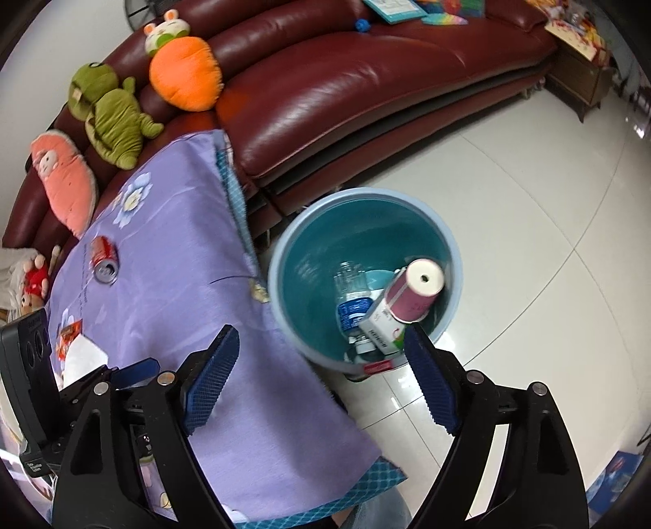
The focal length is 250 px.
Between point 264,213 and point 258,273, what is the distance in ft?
1.177

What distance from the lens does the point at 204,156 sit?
44.6cm

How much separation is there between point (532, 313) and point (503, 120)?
2.886 feet

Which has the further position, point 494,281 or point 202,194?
point 494,281

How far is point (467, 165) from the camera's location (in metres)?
0.761

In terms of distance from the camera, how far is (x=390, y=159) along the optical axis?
0.860m

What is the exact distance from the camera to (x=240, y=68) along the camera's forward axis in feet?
2.282

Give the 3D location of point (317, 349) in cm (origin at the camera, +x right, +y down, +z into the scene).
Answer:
(-0.5, 10.2, 28.0)

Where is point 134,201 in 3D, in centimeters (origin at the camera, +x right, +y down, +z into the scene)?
(-39.8, -12.9, 41.0)

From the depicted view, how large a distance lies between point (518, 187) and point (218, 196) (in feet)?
3.102

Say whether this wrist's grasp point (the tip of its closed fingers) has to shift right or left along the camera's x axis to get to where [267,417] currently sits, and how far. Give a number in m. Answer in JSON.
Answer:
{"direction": "left", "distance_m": 0.051}

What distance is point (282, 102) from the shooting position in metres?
0.497

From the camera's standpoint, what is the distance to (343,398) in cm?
61.0

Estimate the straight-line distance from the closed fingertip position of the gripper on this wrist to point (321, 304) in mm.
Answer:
280

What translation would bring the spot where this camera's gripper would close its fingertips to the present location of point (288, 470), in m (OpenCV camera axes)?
(-0.031, 0.153, 0.039)

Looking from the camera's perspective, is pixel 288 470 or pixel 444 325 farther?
pixel 444 325

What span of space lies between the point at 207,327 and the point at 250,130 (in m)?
0.454

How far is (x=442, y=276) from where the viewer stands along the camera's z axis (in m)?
0.297

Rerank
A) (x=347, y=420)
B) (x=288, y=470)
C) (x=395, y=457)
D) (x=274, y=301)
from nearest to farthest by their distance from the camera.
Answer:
(x=288, y=470) → (x=347, y=420) → (x=274, y=301) → (x=395, y=457)

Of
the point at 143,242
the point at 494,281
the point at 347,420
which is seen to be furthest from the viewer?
the point at 494,281

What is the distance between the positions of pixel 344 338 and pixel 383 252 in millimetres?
164

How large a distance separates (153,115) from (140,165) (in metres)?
0.262

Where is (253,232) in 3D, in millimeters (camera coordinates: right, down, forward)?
(-203, -88, 725)

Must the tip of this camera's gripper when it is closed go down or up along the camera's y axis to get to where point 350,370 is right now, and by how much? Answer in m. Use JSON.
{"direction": "down", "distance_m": 0.076}

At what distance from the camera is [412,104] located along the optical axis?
0.556 metres

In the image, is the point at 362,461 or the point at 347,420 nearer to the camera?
the point at 362,461

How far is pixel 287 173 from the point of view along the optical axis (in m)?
0.595
